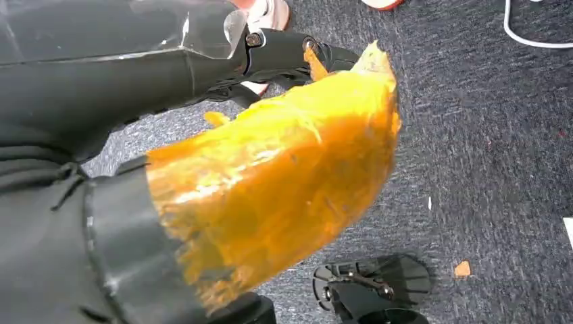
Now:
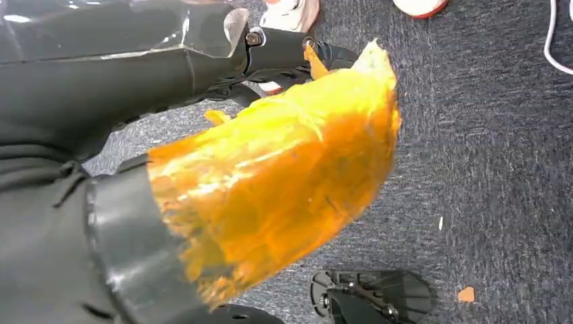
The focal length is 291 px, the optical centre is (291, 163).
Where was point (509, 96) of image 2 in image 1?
[478, 73]
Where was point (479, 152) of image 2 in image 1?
[457, 130]
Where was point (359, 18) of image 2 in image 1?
[328, 17]
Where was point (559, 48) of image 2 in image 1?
[518, 23]
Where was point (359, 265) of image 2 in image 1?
[356, 255]
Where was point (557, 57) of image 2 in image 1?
[517, 31]
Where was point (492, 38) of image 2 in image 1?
[455, 20]
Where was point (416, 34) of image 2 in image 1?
[384, 25]
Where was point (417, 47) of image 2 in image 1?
[386, 37]
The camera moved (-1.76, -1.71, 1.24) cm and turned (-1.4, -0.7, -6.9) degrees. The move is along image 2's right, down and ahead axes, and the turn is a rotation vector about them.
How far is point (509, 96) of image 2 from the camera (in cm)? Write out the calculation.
Same point in image 1: (478, 73)
Lens distortion: small
Without the rotation = (478, 73) rotated by (1.4, 0.7, 6.9) degrees = (494, 88)
Disparity in x = 494 − 509 = -15 px
Pixels from centre = 494 − 291 = 203 px
Depth = (focal length × move right − pixels from centre × move ahead) / disparity = (291 × (-1.76) − 203 × 1.24) / (-15) = (-512.16 − 251.72) / (-15) = -763.88 / (-15) = 50.9 cm
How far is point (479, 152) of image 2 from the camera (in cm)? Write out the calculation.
Same point in image 1: (457, 130)
Lens distortion: small
Without the rotation = (457, 130) rotated by (1.4, 0.7, 6.9) degrees = (465, 143)
Disparity in x = 465 − 479 = -14 px
Pixels from centre = 465 − 291 = 174 px
Depth = (focal length × move right − pixels from centre × move ahead) / disparity = (291 × (-1.76) − 174 × 1.24) / (-14) = (-512.16 − 215.76) / (-14) = -727.92 / (-14) = 52.0 cm
